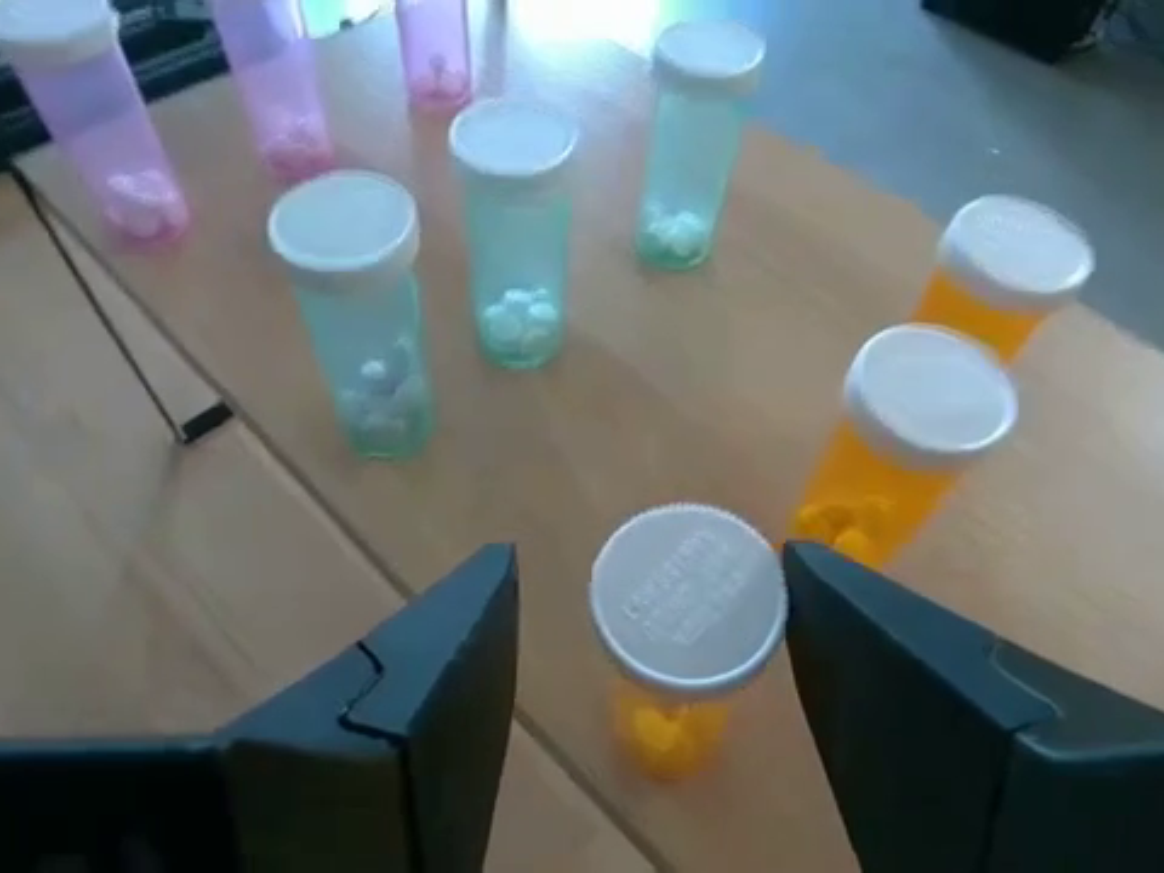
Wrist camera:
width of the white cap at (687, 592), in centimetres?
About 2.4 cm.
